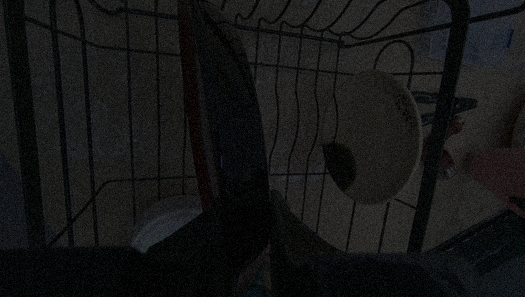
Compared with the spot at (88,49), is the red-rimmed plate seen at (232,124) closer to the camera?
yes

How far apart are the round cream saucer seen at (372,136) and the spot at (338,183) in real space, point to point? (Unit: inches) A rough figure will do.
3

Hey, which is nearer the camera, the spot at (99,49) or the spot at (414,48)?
spot at (99,49)

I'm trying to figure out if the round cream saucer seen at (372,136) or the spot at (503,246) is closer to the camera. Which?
round cream saucer seen at (372,136)

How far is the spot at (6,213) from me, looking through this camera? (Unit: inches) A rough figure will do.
10

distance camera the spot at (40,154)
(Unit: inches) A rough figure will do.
11

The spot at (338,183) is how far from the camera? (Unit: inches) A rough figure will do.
14

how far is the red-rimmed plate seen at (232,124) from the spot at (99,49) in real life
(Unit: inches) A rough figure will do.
9

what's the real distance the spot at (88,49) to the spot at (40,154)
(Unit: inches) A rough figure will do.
5

